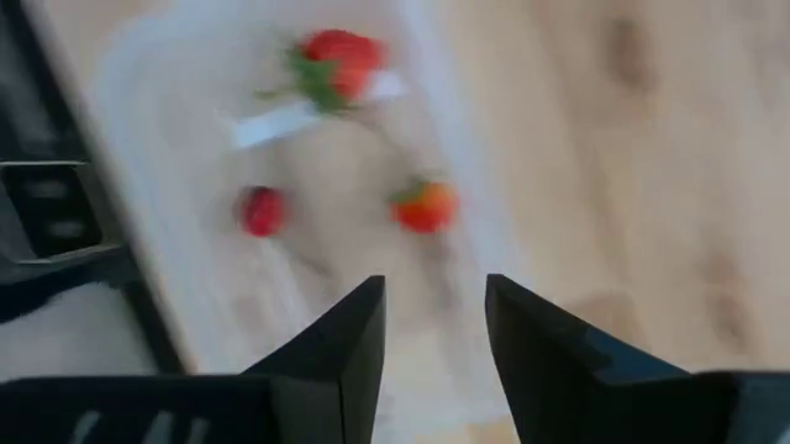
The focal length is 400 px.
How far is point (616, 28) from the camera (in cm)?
17.6
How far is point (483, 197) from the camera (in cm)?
19.2
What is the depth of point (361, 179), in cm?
19.4
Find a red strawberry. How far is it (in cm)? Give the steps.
Pixel: (264, 202)
Endpoints: (262, 186), (262, 236)
Apparent size = 236 - 186 = 50 px
Real size ≈ 2.3 cm
Distance from the camera = focal length * real size / apparent size = 400 * 2.3 / 50 = 18.4 cm
